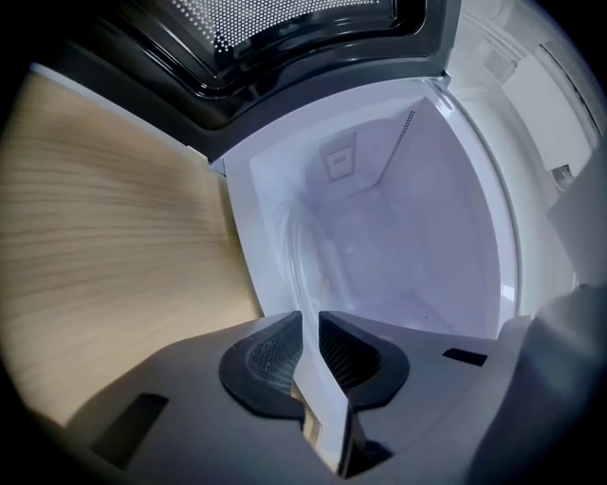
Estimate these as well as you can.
<question>What's the depth to the spot at pixel (287, 114) in millimeters? Return JSON.</question>
<answer>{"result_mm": 87}</answer>
<question>Tell me the distance between the spot at pixel (356, 337) and the spot at pixel (287, 114). (Unit: millimeters) Return JSON.</question>
<answer>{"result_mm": 152}</answer>
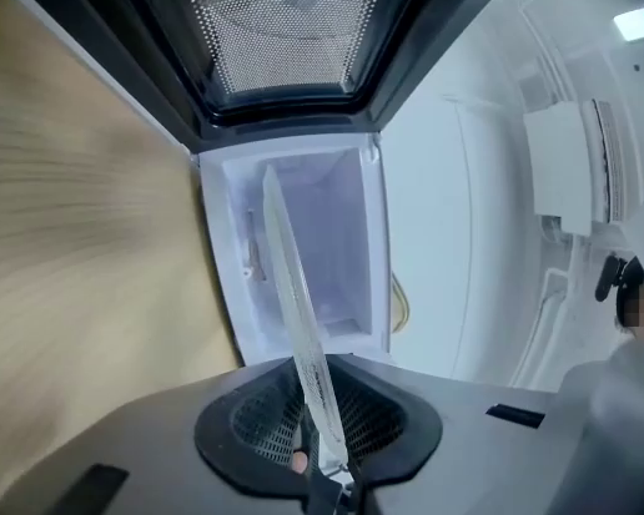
<question>What's the depth to the spot at pixel (353, 109) in millimeters? Return JSON.</question>
<answer>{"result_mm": 166}</answer>
<question>Tell me the distance between the spot at pixel (270, 141) and the spot at pixel (353, 109). (Unit: millimeters) Return JSON.</question>
<answer>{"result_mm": 103}</answer>
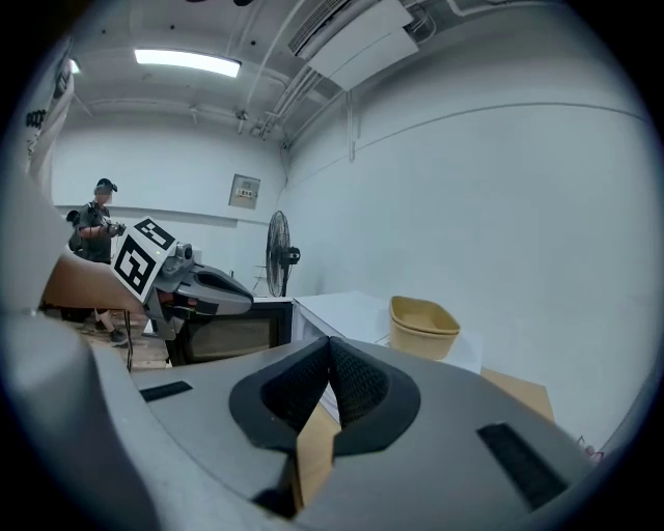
<question>What's the depth to the door at (232, 331) in millimeters? Return JSON.</question>
<answer>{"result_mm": 350}</answer>
<question>Tell me the distance between the spot at pixel (243, 210) and the door at (232, 331). (Unit: millimeters) Return JSON.</question>
<answer>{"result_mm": 2416}</answer>
